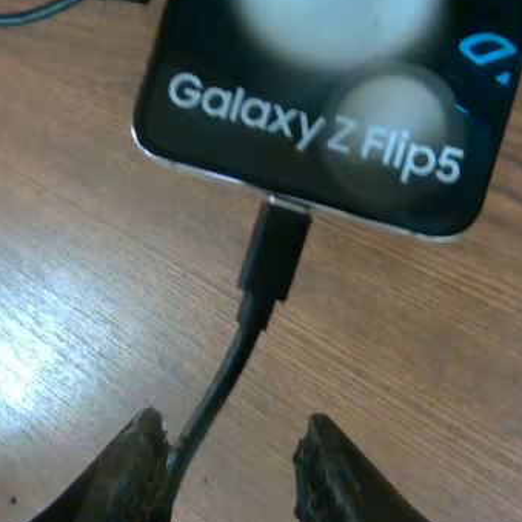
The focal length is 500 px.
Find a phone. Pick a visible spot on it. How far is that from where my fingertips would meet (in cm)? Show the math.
Where the fingertips would meet: pixel (236, 435), depth ≈ 9.5 cm
Phone: pixel (334, 85), depth ≈ 9.8 cm
Ahead = object depth − fingertip depth = 9.8 − 9.5 = 0.3 cm
Right of the fingertips ≈ 1.9 cm
Down from the fingertips ≈ -6.8 cm
Distance = √(ahead² + right² + down²) = √(0.3² + 1.9² + (-6.8)²) = 7.1 cm
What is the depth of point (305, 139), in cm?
9.8
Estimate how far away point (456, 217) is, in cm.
9.6
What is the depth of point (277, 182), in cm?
9.8
